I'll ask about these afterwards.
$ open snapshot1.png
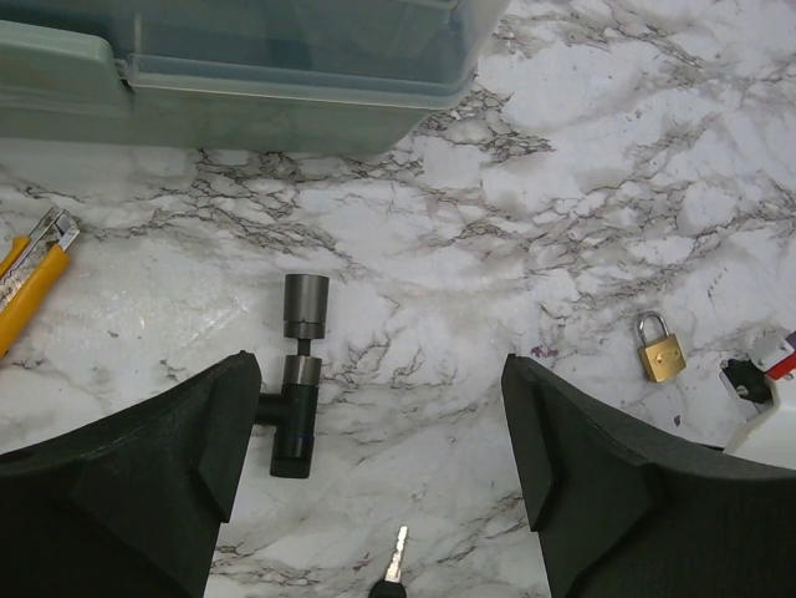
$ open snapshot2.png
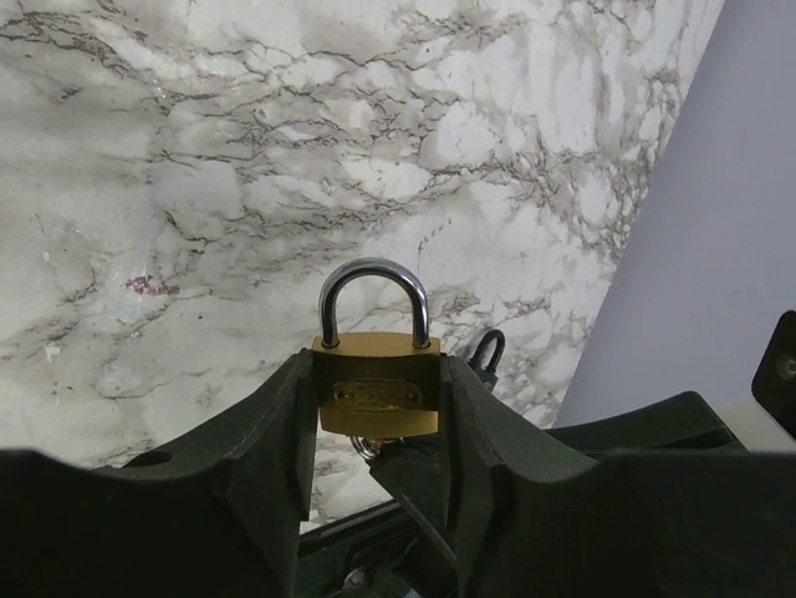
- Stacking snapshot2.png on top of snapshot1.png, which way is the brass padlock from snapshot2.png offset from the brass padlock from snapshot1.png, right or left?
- left
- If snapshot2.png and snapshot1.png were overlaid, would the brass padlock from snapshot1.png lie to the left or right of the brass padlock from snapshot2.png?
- right
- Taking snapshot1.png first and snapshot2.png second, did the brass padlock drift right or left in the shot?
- left
